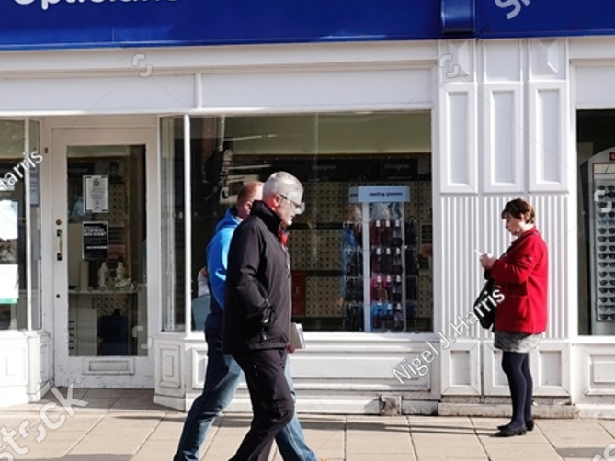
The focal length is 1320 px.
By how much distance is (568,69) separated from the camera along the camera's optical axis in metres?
10.6

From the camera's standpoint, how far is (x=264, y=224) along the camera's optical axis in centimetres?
737

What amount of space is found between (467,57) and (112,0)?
9.70 ft

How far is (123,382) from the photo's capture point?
39.4 feet

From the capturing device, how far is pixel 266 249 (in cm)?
728

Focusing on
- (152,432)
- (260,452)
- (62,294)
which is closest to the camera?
(260,452)

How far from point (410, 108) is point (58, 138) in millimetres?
3311

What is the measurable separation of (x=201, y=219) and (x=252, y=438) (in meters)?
4.21

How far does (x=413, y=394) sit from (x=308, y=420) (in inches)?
35.2

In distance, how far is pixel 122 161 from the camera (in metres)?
12.0

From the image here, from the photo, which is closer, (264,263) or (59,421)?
(264,263)

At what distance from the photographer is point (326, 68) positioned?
10844mm

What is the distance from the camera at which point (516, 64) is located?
34.8 feet

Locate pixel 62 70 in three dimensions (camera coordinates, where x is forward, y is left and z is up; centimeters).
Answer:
(1103, 205, 134)

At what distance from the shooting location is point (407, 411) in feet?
35.3

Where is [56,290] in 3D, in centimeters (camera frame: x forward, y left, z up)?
(1203, 230, -55)

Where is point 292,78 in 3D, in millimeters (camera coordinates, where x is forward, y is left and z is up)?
(10895, 122, 1256)

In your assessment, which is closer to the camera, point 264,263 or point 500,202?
point 264,263

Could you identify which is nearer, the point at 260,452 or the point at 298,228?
the point at 260,452

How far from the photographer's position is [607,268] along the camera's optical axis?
1087cm

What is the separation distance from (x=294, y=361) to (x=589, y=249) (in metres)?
2.60

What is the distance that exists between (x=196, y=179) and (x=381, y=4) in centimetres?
215

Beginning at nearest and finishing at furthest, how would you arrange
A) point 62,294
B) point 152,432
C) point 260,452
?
point 260,452
point 152,432
point 62,294
